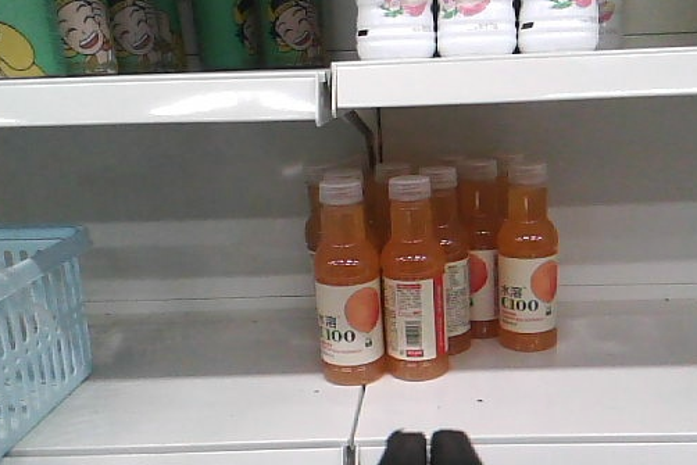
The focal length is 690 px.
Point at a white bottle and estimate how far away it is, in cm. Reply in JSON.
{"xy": [393, 27], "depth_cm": 53.5}
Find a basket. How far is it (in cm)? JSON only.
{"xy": [35, 337], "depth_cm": 60.4}
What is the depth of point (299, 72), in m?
0.474
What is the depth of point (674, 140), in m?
0.817
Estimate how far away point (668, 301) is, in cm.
86.7
